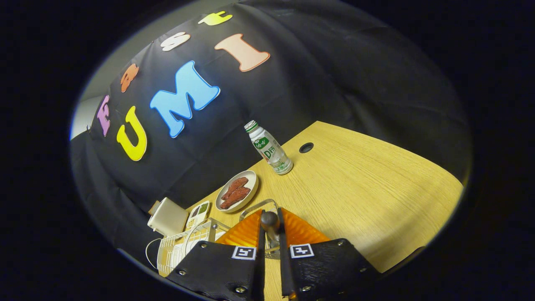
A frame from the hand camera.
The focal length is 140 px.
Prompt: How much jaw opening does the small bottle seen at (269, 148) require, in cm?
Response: Close to 6.3cm.

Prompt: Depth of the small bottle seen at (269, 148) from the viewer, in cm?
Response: I'd say 37.7cm.

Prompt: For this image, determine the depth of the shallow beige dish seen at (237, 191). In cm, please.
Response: The shallow beige dish seen at (237, 191) sits about 44.8cm away.

